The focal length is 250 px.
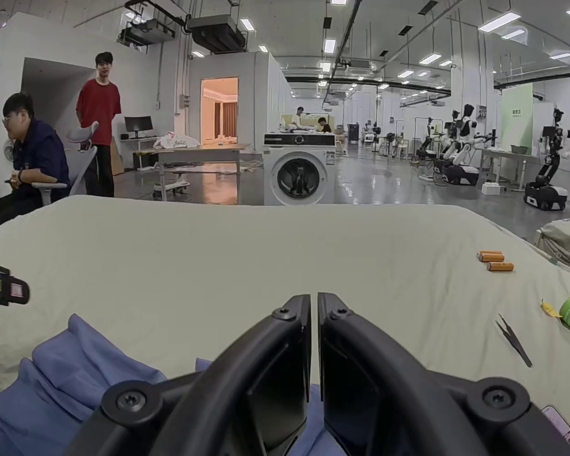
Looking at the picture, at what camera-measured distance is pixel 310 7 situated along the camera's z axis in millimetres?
6022

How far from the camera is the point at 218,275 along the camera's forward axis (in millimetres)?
551

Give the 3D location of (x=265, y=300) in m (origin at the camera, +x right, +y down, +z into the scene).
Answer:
(-0.039, 0.136, 0.470)

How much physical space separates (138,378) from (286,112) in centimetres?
841.2

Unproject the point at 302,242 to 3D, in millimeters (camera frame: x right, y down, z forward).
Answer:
(47, 41, 701)

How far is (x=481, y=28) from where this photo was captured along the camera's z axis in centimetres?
301.8

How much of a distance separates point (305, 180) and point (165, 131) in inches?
213.48

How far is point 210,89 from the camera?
664.4cm

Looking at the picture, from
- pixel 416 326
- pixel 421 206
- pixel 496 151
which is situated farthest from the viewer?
pixel 496 151

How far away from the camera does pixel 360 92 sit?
22.880ft

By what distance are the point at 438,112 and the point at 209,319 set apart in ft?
28.865

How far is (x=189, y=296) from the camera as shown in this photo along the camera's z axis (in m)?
0.477

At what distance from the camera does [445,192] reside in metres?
3.528

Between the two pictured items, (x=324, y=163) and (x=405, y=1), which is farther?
(x=405, y=1)

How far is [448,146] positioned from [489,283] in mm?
5804

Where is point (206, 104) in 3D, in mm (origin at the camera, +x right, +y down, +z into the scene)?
(-2447, -3571, 6823)

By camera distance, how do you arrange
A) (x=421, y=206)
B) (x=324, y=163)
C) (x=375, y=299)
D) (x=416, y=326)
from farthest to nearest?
1. (x=324, y=163)
2. (x=421, y=206)
3. (x=375, y=299)
4. (x=416, y=326)

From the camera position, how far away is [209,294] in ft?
1.591

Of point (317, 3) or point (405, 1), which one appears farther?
point (317, 3)

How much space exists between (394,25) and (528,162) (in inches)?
265.88

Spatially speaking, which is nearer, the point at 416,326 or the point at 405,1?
the point at 416,326

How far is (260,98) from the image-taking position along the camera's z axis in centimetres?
625.7

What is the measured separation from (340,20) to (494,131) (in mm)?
6209
